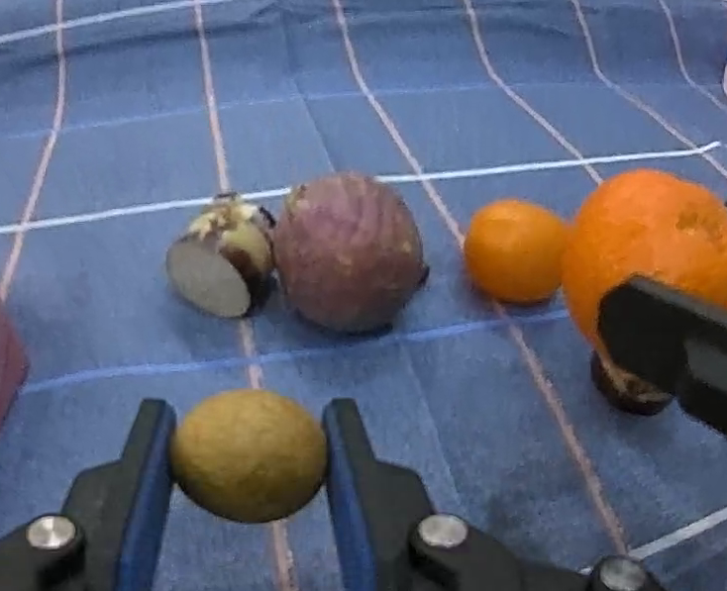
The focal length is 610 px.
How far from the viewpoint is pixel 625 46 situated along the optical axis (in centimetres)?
39.3

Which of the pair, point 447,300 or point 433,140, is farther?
point 433,140

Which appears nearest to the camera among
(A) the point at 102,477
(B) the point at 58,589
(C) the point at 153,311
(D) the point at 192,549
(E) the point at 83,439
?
(B) the point at 58,589

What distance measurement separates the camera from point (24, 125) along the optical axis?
29.6cm

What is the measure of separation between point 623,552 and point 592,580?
3.45 inches

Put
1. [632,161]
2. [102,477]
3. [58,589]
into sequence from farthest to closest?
[632,161] → [102,477] → [58,589]

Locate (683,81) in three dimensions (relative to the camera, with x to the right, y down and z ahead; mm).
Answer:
(251, -154, 394)

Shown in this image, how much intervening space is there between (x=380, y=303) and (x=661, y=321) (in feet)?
0.312

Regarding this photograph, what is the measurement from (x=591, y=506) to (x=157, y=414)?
120mm

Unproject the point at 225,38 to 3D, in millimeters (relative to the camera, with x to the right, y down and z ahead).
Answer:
(-80, -157, 339)

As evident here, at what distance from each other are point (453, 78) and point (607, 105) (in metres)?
0.101

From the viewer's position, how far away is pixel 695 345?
92mm

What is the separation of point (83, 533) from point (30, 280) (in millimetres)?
163

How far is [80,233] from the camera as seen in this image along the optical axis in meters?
0.228

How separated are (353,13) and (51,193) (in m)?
0.221

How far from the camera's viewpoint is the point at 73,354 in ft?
0.596

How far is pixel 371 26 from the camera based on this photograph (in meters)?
0.358

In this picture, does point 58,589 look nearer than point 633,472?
Yes

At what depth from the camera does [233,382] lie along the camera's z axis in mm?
179

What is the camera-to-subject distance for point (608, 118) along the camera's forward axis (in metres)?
0.333

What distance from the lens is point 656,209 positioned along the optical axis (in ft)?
0.374

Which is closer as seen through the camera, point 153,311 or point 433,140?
point 153,311

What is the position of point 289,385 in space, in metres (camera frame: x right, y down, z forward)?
(-0.022, 0.027, 0.180)
